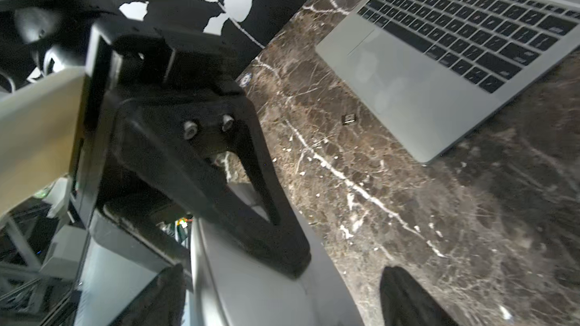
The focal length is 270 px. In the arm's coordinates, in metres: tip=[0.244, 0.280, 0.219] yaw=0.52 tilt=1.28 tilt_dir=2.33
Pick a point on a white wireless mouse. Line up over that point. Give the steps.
White wireless mouse: at (272, 317)
Going straight down, the gripper lands at: (280, 277)
Gap right in the image: about 0.002 m
Gap up in the image: about -0.013 m
Image right, in the arm's axes = (cos(yaw), sin(yaw)) = (cos(0.52), sin(0.52)) = (0.868, 0.497)
Image up, in the arm's axes = (-sin(yaw), cos(yaw)) = (-0.497, 0.868)
Move = gap right * image right + gap up * image up = 0.002 * (0.868, 0.497) + (-0.013) * (-0.497, 0.868) = (0.008, -0.010) m
Target = tip + move = (0.244, 0.280) + (0.008, -0.010) = (0.252, 0.270) m
Distance to move = sqrt(0.008^2 + (-0.010)^2) = 0.013 m
Already lined up (within 0.02 m)? 0.013 < 0.02, so yes
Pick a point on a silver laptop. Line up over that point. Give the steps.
Silver laptop: at (458, 44)
Going straight down, the gripper lands at: (280, 277)
Gap right in the image: about 0.120 m
Gap up in the image: about 0.255 m
Image right, in the arm's axes = (cos(yaw), sin(yaw)) = (cos(0.52), sin(0.52)) = (0.868, 0.497)
Image up, in the arm's axes = (-sin(yaw), cos(yaw)) = (-0.497, 0.868)
Move = gap right * image right + gap up * image up = 0.120 * (0.868, 0.497) + 0.255 * (-0.497, 0.868) = (-0.023, 0.281) m
Target = tip + move = (0.244, 0.280) + (-0.023, 0.281) = (0.221, 0.561) m
Distance to move = sqrt((-0.023)^2 + 0.281^2) = 0.282 m
Already lined up (within 0.02 m)? 0.282 >= 0.02, so no
